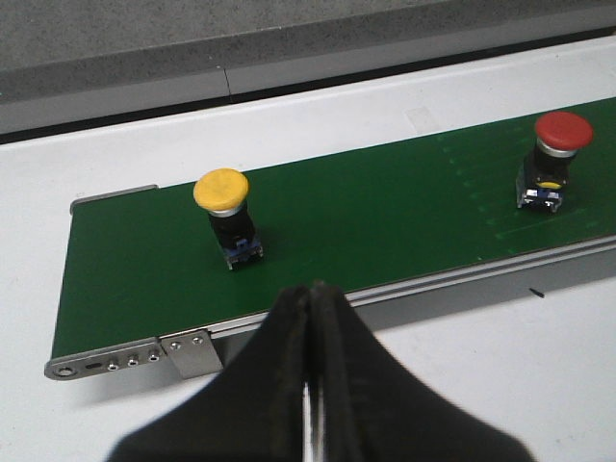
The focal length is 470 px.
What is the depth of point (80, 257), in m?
0.39
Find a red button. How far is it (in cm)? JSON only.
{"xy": [563, 130], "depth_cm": 34.4}
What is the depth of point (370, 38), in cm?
58.9
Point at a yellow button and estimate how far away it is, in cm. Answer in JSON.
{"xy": [221, 190], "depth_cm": 30.9}
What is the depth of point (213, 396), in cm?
7.1
